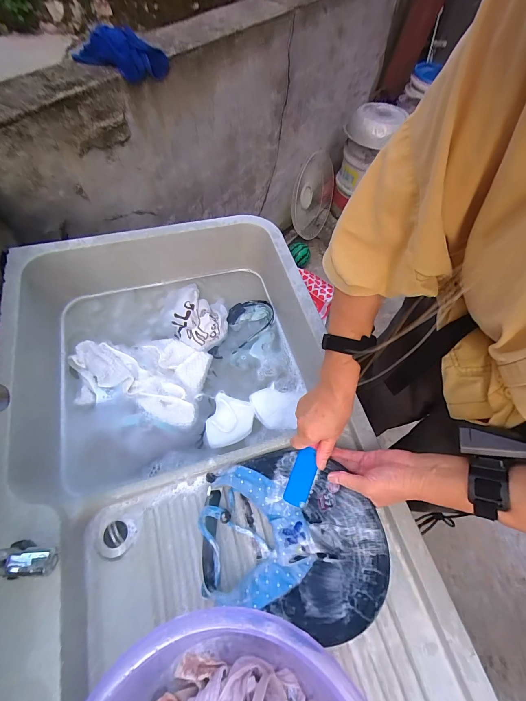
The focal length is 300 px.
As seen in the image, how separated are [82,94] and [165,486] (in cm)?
83.3

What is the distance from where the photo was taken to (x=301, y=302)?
0.601 m

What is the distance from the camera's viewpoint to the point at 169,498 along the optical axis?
1.549ft

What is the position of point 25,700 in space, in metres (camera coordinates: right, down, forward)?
(-0.258, 0.380, 0.330)

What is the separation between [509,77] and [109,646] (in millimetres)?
679

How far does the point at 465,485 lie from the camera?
1.116ft

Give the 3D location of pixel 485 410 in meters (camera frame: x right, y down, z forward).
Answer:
(0.284, 0.077, 0.389)

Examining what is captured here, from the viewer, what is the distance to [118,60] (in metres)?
0.703

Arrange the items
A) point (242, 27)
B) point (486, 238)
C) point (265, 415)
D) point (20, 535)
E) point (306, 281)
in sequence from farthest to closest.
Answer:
1. point (306, 281)
2. point (242, 27)
3. point (265, 415)
4. point (20, 535)
5. point (486, 238)

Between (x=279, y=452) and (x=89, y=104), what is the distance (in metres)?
0.852

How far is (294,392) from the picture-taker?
663 mm

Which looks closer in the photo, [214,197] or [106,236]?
[106,236]

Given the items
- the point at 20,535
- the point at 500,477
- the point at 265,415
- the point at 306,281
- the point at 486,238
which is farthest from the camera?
the point at 306,281

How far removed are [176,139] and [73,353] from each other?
2.485 ft

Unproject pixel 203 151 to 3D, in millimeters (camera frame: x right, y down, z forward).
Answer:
(-215, -717, 1096)

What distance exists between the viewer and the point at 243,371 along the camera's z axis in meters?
0.681

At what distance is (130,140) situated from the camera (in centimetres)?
82.2

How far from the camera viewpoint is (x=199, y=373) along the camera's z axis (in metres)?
0.672

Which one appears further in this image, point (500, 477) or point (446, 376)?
point (446, 376)

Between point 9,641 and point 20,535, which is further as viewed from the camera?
point 20,535

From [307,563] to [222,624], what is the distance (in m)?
0.144

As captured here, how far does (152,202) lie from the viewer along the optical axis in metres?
0.984

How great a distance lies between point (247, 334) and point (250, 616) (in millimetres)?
525
